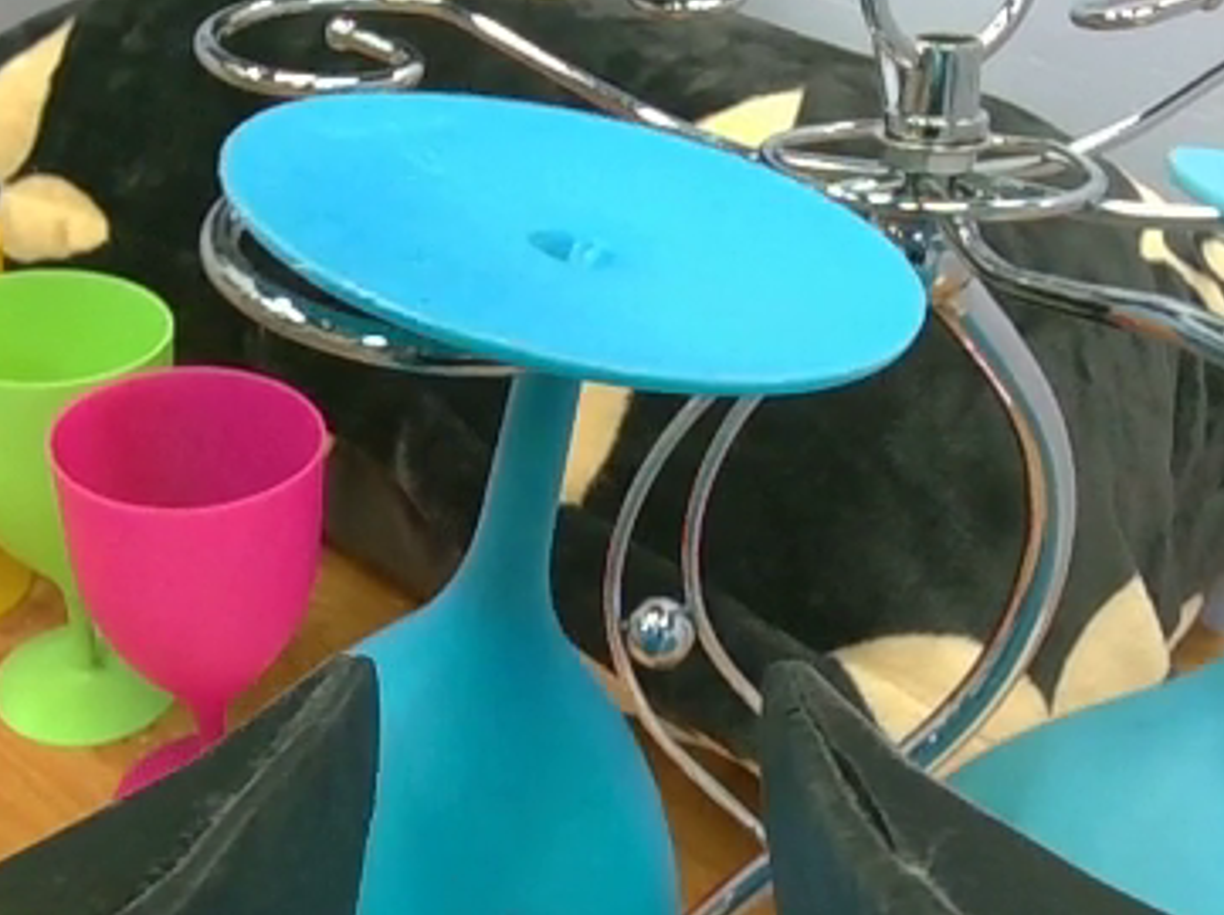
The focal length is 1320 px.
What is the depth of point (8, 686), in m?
0.534
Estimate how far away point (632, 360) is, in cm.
12.0
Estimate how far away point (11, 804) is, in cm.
48.9
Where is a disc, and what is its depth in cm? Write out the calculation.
Location: (540, 238)
Endpoints: (223, 166), (921, 321)
Size in pixels = sqrt((921 - 223)^2 + (321 - 166)^2) = 715 px
Actual size: about 7.4 cm
Distance from the camera = focal length * actual size / size in pixels = 1320 * 7.4 / 715 = 13.7 cm
